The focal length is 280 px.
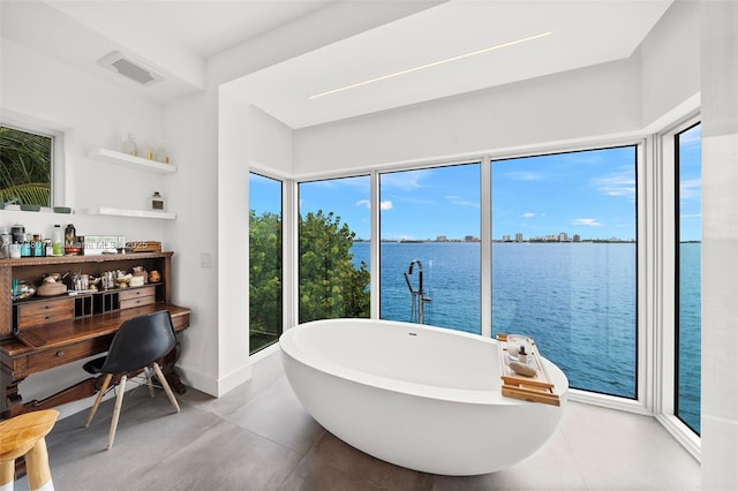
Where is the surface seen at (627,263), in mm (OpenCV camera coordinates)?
(2057, 142, 2230)

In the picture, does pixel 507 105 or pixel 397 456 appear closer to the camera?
pixel 397 456

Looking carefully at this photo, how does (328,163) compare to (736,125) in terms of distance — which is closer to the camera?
(736,125)

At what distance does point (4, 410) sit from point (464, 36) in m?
3.60

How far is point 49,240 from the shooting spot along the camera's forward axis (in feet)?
6.39

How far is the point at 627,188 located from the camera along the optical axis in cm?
222

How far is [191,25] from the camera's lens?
2.01 m

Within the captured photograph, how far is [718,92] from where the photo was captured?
0.76m

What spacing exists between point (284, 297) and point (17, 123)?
258cm

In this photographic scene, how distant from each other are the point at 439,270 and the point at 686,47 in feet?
6.94

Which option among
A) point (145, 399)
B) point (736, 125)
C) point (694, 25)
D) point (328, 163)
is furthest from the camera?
point (328, 163)

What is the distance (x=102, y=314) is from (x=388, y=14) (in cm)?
292

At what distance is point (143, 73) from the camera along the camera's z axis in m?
2.17

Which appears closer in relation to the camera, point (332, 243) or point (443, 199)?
point (443, 199)

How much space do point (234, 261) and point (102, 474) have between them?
1.49 metres

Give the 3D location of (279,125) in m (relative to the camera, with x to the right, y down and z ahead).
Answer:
(-1.00, -1.34, 3.13)

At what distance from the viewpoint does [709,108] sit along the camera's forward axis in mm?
792

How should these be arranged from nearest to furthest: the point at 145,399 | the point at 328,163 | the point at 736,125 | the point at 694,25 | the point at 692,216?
the point at 736,125 < the point at 694,25 < the point at 692,216 < the point at 145,399 < the point at 328,163

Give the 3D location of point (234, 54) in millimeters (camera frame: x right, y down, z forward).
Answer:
(-1066, -1514, 2227)

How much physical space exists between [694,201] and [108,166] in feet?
14.1

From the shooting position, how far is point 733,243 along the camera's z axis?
73 centimetres

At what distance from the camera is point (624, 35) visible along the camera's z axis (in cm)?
174

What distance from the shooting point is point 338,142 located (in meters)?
3.07
